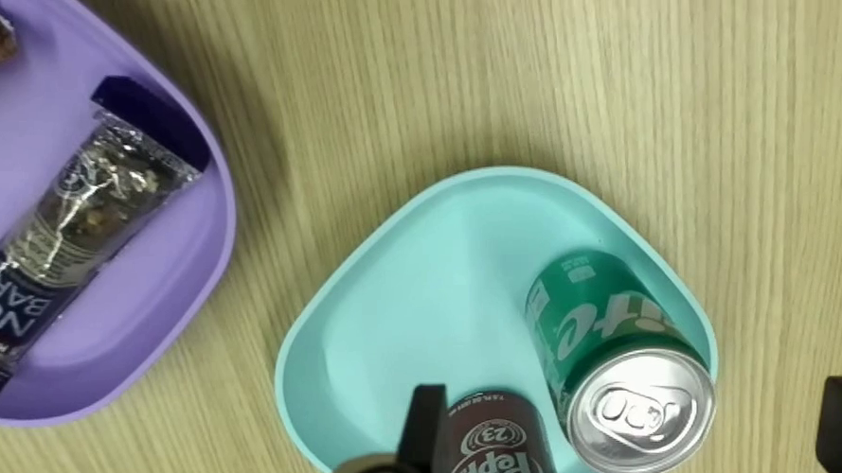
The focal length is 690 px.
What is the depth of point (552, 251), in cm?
32.6
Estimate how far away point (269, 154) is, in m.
0.296
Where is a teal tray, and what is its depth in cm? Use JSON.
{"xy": [411, 320], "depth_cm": 33.5}
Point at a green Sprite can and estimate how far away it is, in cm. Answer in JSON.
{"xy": [626, 372], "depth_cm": 23.7}
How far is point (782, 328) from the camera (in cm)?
36.3
